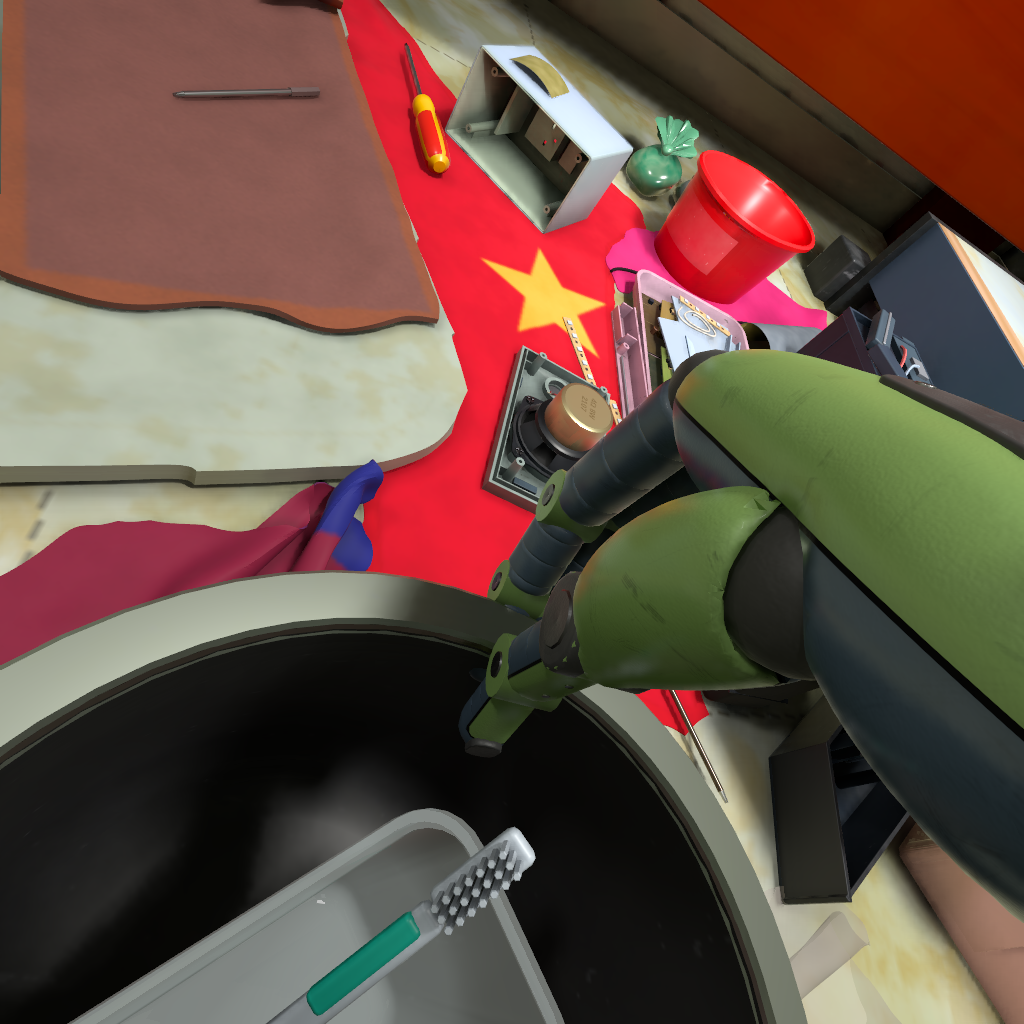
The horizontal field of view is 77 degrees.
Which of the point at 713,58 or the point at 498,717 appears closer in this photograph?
the point at 498,717

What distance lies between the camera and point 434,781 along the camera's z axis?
0.256 metres

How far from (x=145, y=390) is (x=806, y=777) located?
0.487m

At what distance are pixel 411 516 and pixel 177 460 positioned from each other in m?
0.143

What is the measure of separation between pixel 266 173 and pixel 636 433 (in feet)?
1.605

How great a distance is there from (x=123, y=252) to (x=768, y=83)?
1226mm

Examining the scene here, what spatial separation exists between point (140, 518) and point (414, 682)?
22.5 cm

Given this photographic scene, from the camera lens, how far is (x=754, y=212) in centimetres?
83.6

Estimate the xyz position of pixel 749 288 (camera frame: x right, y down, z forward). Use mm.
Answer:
(301, -283, 809)

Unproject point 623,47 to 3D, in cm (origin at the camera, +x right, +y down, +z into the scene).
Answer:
(19.8, -82.6, 113.5)

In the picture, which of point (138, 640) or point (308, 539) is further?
point (308, 539)

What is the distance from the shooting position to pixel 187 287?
0.408 m

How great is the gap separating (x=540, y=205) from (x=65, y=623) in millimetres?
621

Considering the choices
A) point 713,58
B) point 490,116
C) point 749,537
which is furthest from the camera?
point 713,58

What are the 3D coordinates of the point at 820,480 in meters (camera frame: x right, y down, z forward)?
(0.036, -0.004, 0.075)

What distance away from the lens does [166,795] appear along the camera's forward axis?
8.79 inches

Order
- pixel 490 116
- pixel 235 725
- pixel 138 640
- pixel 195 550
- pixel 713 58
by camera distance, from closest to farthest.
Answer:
pixel 138 640 < pixel 235 725 < pixel 195 550 < pixel 490 116 < pixel 713 58

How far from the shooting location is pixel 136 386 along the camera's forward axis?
0.361 m

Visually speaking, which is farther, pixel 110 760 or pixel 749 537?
pixel 110 760

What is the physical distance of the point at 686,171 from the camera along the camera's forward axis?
1.000 meters

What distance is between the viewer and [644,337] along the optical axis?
64.4 centimetres

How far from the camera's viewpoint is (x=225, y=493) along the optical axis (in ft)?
1.219

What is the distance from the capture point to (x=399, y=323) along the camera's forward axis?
19.07 inches
